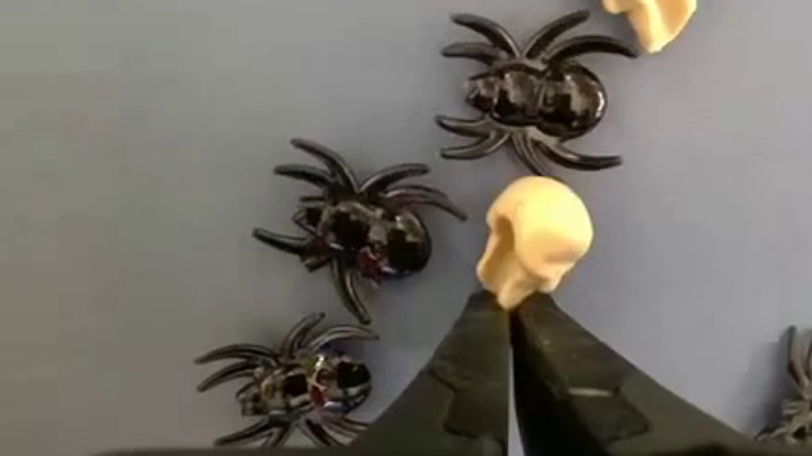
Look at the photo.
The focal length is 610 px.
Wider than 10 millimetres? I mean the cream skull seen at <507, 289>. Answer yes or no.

yes

